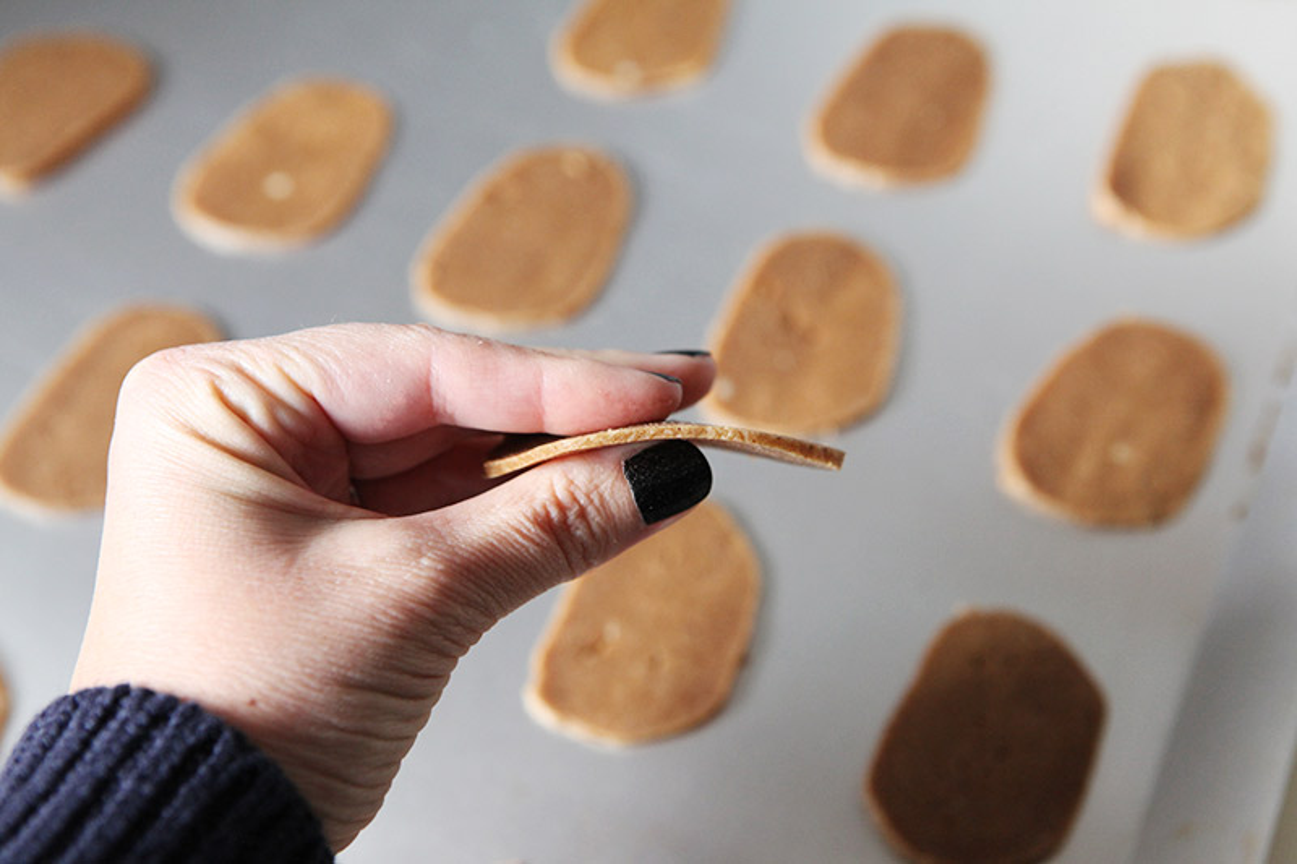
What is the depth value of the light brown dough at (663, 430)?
31 centimetres
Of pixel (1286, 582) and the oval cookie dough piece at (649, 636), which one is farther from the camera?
the oval cookie dough piece at (649, 636)
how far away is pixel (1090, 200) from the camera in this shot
53 centimetres
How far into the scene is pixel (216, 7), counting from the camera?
61 centimetres
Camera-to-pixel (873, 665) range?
45 centimetres
